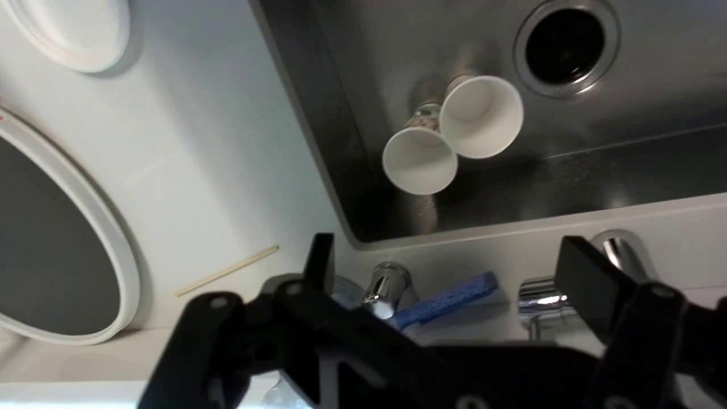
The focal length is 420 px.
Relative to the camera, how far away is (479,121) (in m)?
0.537

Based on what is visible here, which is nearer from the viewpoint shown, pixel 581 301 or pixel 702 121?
pixel 581 301

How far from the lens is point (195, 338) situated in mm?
94

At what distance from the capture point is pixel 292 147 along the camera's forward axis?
0.456m

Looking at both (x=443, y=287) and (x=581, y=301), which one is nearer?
(x=581, y=301)

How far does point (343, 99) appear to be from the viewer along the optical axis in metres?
0.580

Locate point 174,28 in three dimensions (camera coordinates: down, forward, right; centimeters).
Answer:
(-17.8, 41.6, -19.2)

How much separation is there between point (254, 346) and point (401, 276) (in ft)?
1.305

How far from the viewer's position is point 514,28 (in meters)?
0.504

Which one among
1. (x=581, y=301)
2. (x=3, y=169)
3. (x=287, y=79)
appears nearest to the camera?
(x=581, y=301)

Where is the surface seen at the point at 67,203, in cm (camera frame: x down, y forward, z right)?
(-0.4, 55.7, -40.0)

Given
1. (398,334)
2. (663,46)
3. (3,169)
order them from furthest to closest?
(3,169) > (663,46) > (398,334)

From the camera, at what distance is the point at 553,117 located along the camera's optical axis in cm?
54.7

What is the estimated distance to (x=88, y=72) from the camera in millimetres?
469

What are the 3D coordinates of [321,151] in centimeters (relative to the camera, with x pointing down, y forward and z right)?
(-6.3, 47.7, -5.1)

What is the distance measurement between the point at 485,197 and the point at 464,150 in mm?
97

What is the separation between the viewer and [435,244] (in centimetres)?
48.0

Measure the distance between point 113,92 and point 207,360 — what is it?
19.41 inches

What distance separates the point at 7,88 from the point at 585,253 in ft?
2.154

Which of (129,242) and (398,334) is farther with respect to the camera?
(129,242)

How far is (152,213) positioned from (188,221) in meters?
0.055

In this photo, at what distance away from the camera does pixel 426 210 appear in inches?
21.95

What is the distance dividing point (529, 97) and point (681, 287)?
0.276 meters
